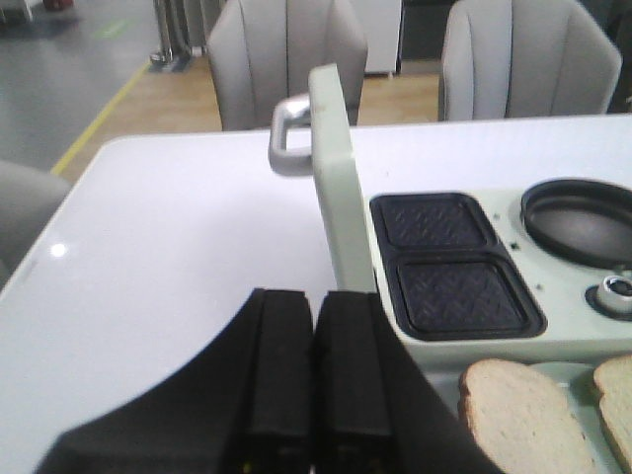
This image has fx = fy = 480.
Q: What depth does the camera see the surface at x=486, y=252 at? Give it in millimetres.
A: 534
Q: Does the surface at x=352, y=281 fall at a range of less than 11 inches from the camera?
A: no
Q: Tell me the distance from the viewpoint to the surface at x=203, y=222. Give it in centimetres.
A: 69.7
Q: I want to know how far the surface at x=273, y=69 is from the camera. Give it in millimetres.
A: 1581
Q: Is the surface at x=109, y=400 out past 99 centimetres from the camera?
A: no
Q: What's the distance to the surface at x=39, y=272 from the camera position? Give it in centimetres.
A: 61.5
